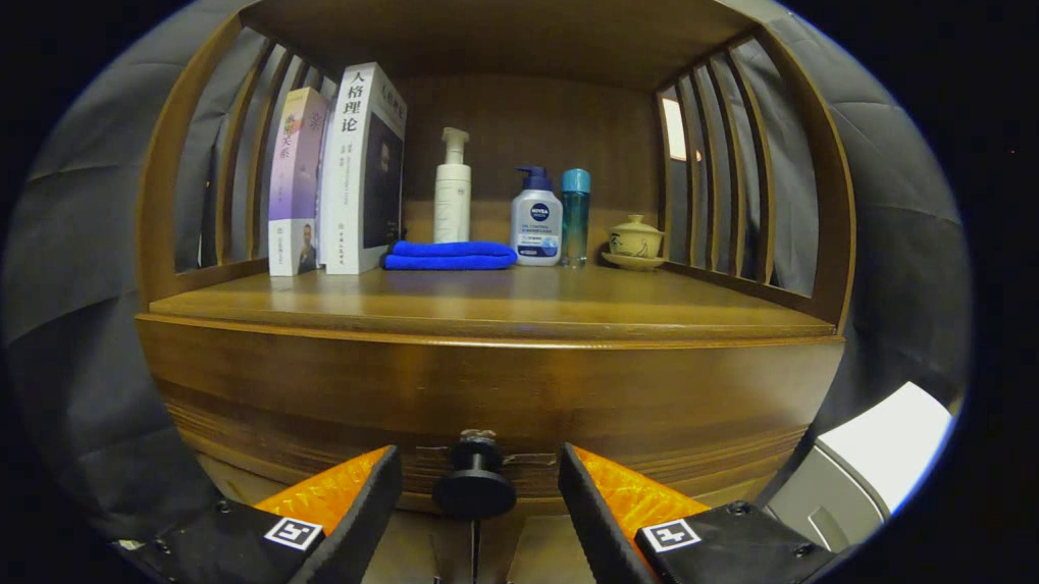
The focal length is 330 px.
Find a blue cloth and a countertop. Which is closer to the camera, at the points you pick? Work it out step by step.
Blue cloth: pixel (449, 251), depth ≈ 33.0 cm
Countertop: pixel (502, 300), depth ≈ 19.4 cm
Depths: 19.4 < 33.0
Answer: countertop
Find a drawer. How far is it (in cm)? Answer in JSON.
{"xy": [481, 400], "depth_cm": 15.2}
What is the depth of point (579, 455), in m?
0.130
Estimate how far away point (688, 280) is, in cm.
33.8
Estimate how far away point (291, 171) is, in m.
0.252
